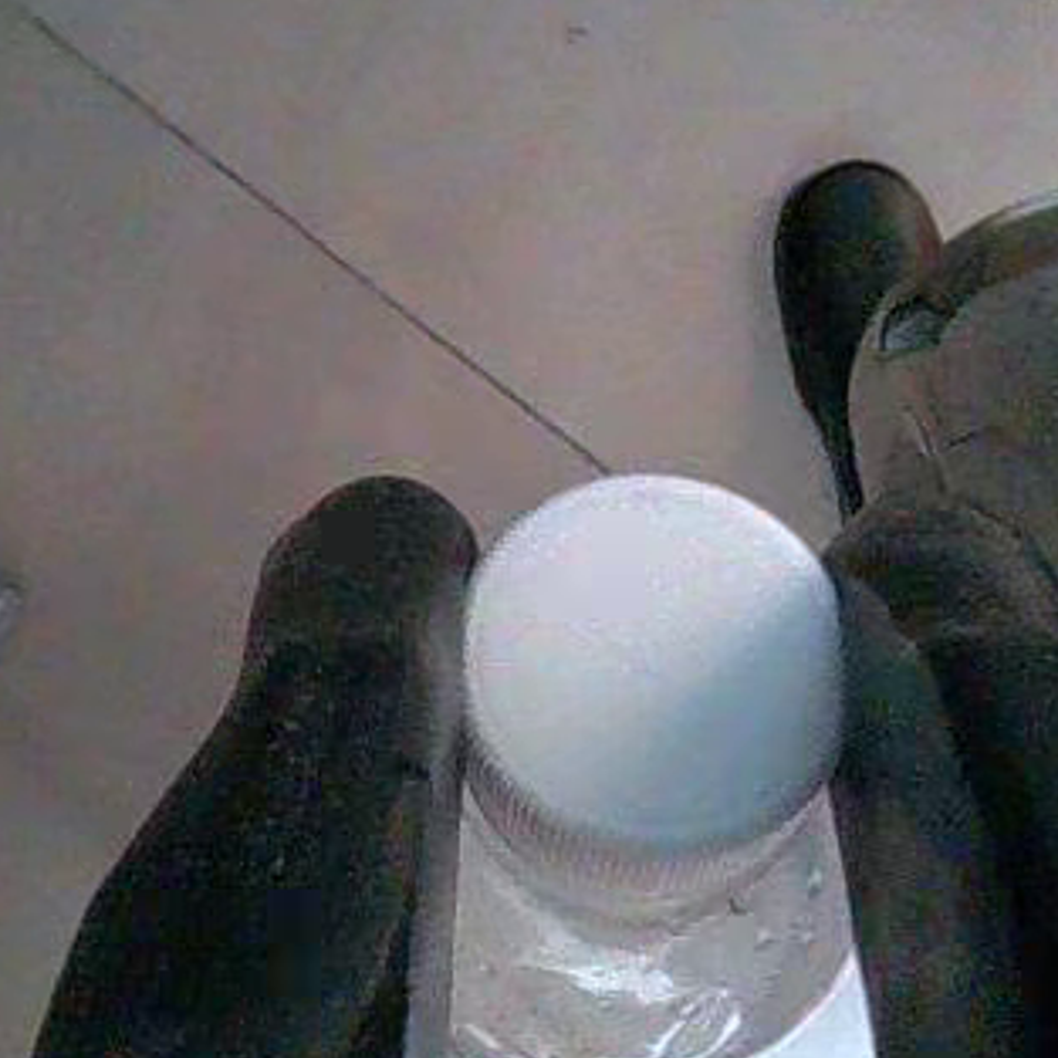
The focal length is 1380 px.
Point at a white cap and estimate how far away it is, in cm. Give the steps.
Position in the image: (654, 620)
Endpoints: (641, 479), (664, 867)
Size in the image = √((664 - 641)² + (867 - 479)²) = 389 px
Real size ≈ 2.7 cm
Depth = focal length × real size / size in the image = 1380 × 2.7 / 389 = 9.6 cm
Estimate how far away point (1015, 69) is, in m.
0.59
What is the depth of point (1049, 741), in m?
0.07
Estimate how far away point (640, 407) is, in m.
0.64
